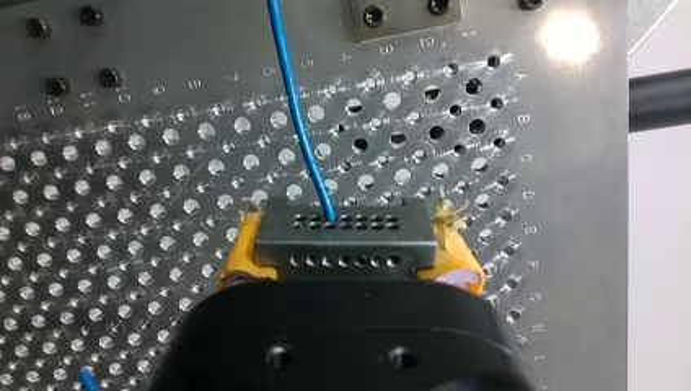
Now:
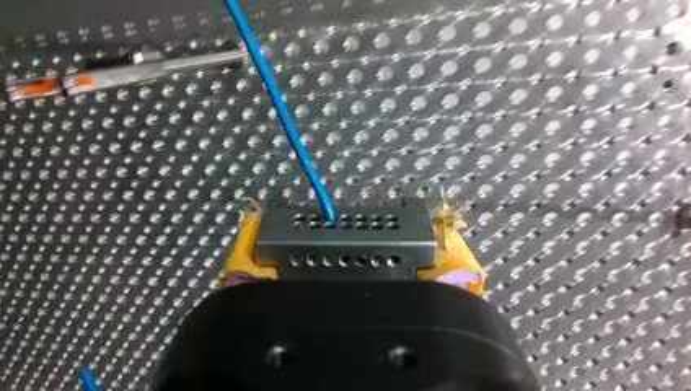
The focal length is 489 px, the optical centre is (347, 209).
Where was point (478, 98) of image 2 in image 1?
[152, 211]
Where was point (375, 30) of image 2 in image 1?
[28, 148]
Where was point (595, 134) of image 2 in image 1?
hidden
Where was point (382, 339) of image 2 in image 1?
on the gripper
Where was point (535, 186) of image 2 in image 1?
hidden
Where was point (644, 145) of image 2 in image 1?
hidden
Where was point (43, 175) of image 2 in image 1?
out of view
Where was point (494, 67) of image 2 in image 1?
[159, 179]
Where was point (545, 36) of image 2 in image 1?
[199, 146]
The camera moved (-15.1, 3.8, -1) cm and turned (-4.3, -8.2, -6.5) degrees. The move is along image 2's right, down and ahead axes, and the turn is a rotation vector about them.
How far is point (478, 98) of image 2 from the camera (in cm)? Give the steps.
Match in image 1: (152, 211)
Lens distortion: small
With the camera's turn undone = (152, 211) rotated by (4.3, 8.2, 6.5) degrees = (232, 158)
Parallax in x = 232 − 478 = -246 px
Pixels from centre = 232 − 347 = -115 px
Depth = (focal length × move right − pixels from centre × move ahead) ÷ parallax = (489 × (-15.1) − (-115) × (-1)) ÷ (-246) = (-7383.9 − 115) ÷ (-246) = -7498.9 ÷ (-246) = 30.5 cm
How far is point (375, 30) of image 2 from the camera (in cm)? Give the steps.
Match in image 1: (28, 148)
Lens distortion: small
With the camera's turn undone = (28, 148) rotated by (4.3, 8.2, 6.5) degrees = (126, 87)
Parallax in x = 126 − 375 = -249 px
Pixels from centre = 126 − 347 = -221 px
Depth = (focal length × move right − pixels from centre × move ahead) ÷ parallax = (489 × (-15.1) − (-221) × (-1)) ÷ (-249) = (-7383.9 − 221) ÷ (-249) = -7604.9 ÷ (-249) = 30.5 cm
